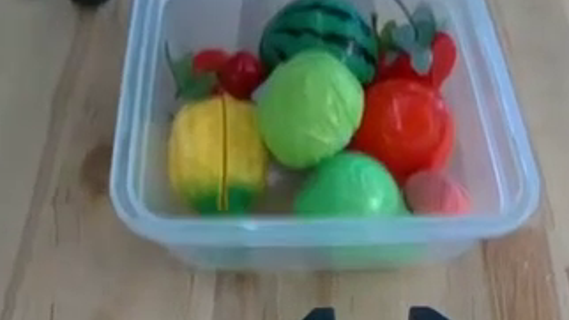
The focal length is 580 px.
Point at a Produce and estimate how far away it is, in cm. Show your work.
Location: (218, 154)
Opposite edges: (168, 153), (265, 153)
Span in pixels = 265 - 168 = 97 px
Physical span ≈ 4.4 cm
Depth = focal length · physical span / span in pixels = 580 · 4.4 / 97 = 26.3 cm
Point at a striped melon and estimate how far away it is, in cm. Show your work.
Location: (320, 22)
Opposite edges: (268, 27), (376, 43)
Span in pixels = √((376 - 268)² + (43 - 27)²) = 109 px
Physical span ≈ 5.5 cm
Depth = focal length · physical span / span in pixels = 580 · 5.5 / 109 = 29.3 cm
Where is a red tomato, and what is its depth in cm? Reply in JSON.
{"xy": [403, 137], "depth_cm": 27.6}
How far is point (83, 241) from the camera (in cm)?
28.0
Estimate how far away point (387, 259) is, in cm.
26.4
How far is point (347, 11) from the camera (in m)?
0.28
